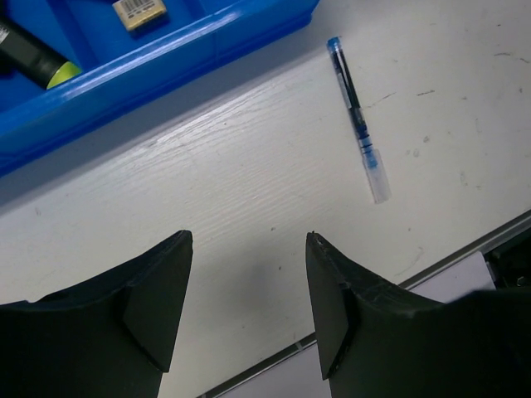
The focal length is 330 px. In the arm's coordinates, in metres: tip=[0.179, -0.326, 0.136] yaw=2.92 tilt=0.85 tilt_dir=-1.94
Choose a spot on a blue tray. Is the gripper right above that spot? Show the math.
Blue tray: at (129, 70)
Spot straight below the gripper: (230, 214)
Error right in the picture ≈ -0.060 m
Error up in the picture ≈ 0.087 m
Picture right, in the arm's axes = (cos(yaw), sin(yaw)) = (cos(2.92), sin(2.92)) = (-0.976, 0.220)
Picture up, in the arm's axes = (-sin(yaw), cos(yaw)) = (-0.220, -0.976)
Move = error right × picture right + error up × picture up = -0.060 × (-0.976, 0.220) + 0.087 × (-0.220, -0.976) = (0.039, -0.098) m
New position = tip + move = (0.179, -0.326) + (0.039, -0.098) = (0.218, -0.424) m
Length of the move = √(0.039² + (-0.098)²) = 0.105 m
Lined up (within 0.02 m)? 0.105 ≥ 0.02, so no
